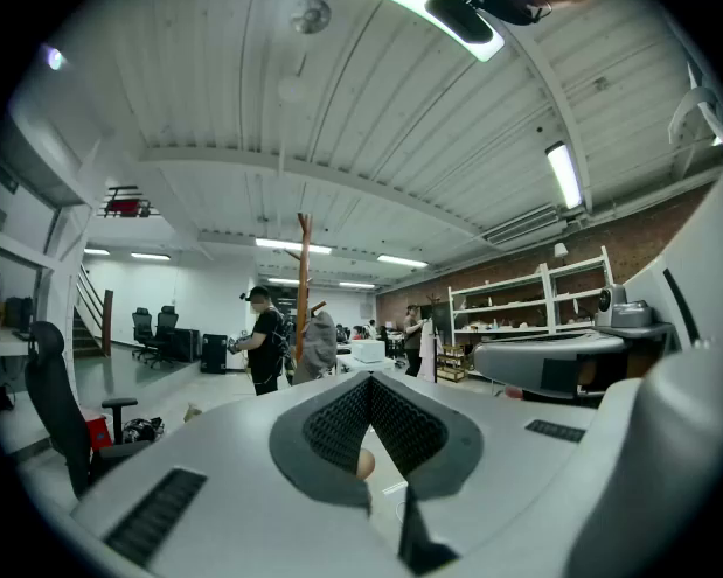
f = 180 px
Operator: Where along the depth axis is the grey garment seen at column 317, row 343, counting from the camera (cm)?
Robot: 52.5
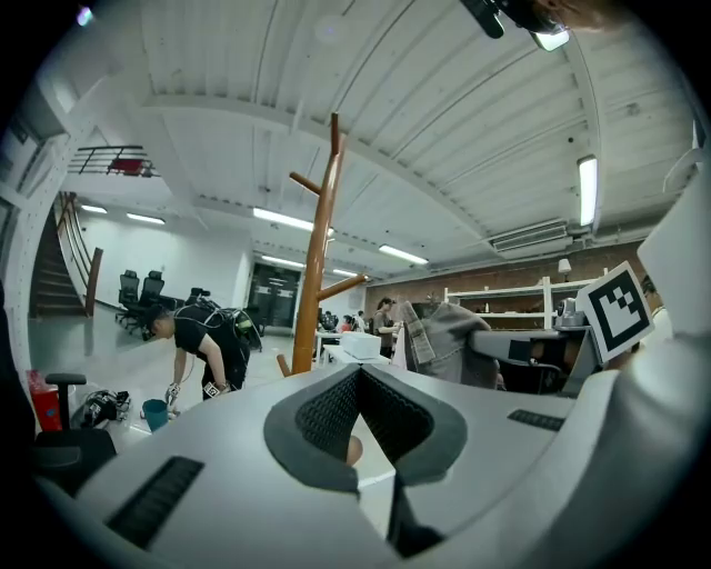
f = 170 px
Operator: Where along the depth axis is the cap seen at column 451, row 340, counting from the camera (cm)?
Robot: 16.0
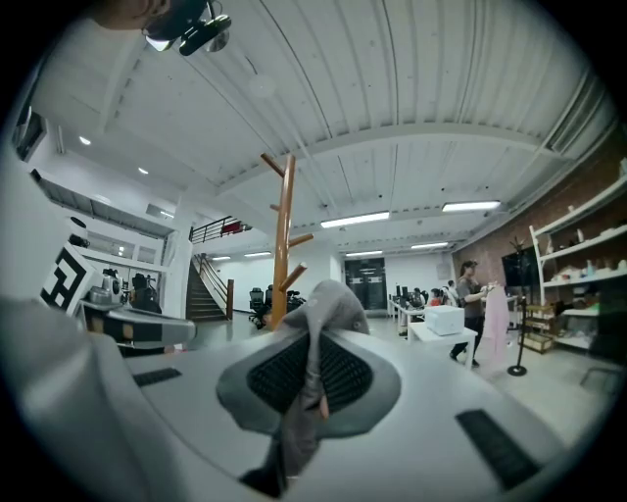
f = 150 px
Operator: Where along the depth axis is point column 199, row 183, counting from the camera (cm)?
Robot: 174.1
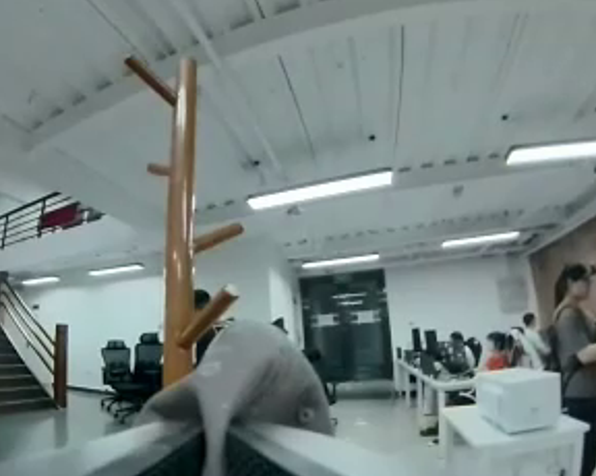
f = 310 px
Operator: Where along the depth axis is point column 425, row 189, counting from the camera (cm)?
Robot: 332.0
